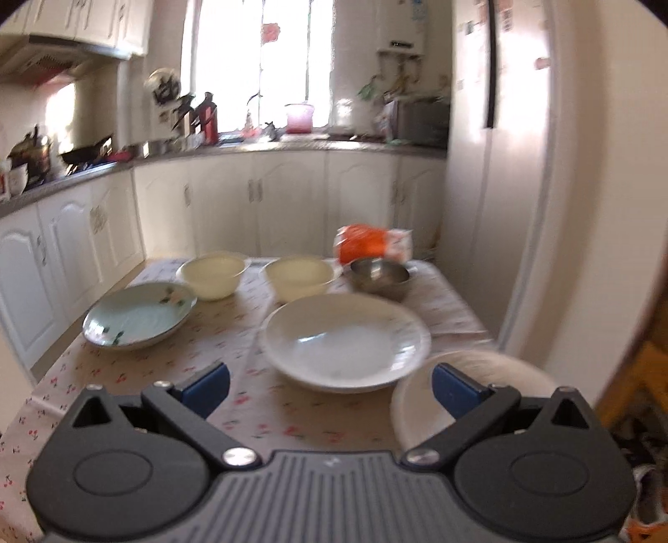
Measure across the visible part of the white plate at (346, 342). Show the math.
Real span ≈ 17.7 cm
Edges: (259, 342), (431, 342)
Span in pixels = 431 − 259 = 172 px
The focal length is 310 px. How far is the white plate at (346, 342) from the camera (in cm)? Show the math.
Depth = focal length × real span ÷ span in pixels = 310 × 17.7 ÷ 172 = 31.9 cm
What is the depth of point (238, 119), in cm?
179.5
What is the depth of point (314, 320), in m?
0.373
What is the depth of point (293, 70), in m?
1.668
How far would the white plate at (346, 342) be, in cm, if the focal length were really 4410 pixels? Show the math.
Depth = focal length × real span ÷ span in pixels = 4410 × 17.7 ÷ 172 = 453.8 cm
